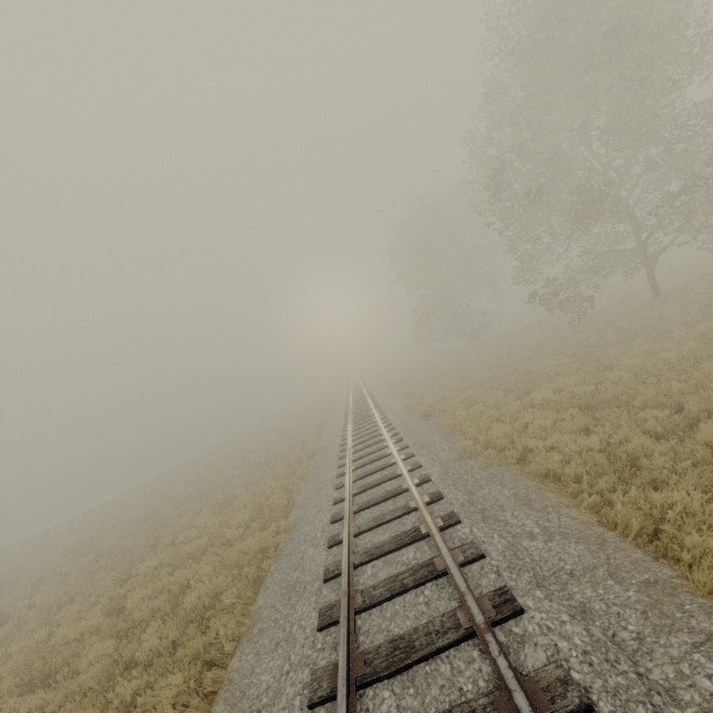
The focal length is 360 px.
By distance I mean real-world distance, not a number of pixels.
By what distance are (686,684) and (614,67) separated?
22.0 meters

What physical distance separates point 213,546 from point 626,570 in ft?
36.5

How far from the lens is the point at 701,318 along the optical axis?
13102 mm

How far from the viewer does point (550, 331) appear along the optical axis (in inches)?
985

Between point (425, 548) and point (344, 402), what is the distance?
28.6 meters

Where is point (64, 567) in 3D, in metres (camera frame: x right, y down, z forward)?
(-13.08, 9.44, 15.95)

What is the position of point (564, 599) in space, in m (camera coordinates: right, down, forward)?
(2.25, 2.64, 3.87)

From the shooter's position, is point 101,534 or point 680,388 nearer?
point 680,388

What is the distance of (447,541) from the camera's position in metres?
5.61

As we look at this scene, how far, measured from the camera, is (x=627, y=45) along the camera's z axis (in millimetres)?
14125

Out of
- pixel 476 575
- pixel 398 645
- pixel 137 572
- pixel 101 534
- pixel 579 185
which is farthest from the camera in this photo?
pixel 101 534

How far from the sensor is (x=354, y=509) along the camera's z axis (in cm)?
816

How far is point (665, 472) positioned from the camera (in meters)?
5.45

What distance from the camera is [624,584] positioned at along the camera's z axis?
3.83 m

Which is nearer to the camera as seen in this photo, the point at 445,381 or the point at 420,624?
the point at 420,624

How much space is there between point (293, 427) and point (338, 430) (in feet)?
48.3

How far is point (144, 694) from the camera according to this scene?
18.2 ft

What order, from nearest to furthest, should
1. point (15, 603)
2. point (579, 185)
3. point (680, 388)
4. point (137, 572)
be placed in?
1. point (680, 388)
2. point (137, 572)
3. point (15, 603)
4. point (579, 185)

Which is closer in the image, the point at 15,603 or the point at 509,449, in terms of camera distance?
the point at 509,449

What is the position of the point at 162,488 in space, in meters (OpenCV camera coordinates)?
(-15.63, 10.61, 28.66)

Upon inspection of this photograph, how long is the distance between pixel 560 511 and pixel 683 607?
211cm
